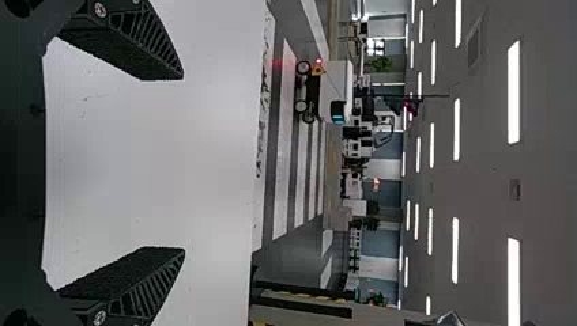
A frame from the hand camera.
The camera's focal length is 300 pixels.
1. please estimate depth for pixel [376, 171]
Roughly 12.09 m.
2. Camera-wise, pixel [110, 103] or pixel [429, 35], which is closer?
Pixel [110, 103].
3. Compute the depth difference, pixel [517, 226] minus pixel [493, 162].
Roughly -0.77 m.
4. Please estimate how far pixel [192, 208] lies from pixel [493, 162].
Roughly 4.86 m.
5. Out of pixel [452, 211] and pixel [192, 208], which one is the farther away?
Pixel [452, 211].
